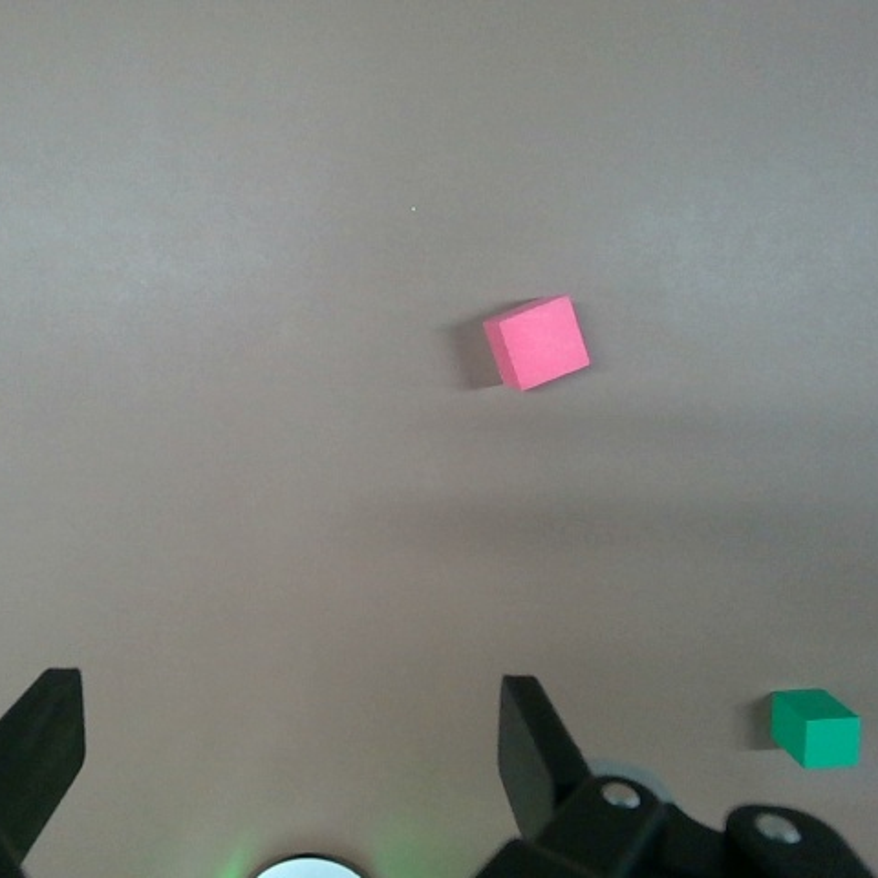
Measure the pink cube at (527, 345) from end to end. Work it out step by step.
Physical size ≈ 7.0 cm
Endpoints: (494, 357), (579, 328)
Apparent size = √((579 - 494)² + (357 - 328)²) = 90 px
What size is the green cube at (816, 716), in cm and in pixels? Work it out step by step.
Physical size ≈ 7.0 cm
Endpoints: (816, 690), (816, 767)
Apparent size = 767 - 690 = 77 px
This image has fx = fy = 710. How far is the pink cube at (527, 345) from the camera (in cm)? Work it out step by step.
Depth = focal length × physical size / apparent size = 710 × 7.0 / 90 = 55.2 cm
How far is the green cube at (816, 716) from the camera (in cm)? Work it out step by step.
Depth = focal length × physical size / apparent size = 710 × 7.0 / 77 = 64.5 cm
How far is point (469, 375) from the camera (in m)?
0.628
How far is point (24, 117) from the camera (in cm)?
58.7
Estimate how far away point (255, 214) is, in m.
0.602
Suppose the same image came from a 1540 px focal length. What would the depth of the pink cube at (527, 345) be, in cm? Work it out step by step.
Depth = focal length × physical size / apparent size = 1540 × 7.0 / 90 = 119.8 cm
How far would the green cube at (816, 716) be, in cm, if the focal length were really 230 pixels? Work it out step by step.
Depth = focal length × physical size / apparent size = 230 × 7.0 / 77 = 20.9 cm
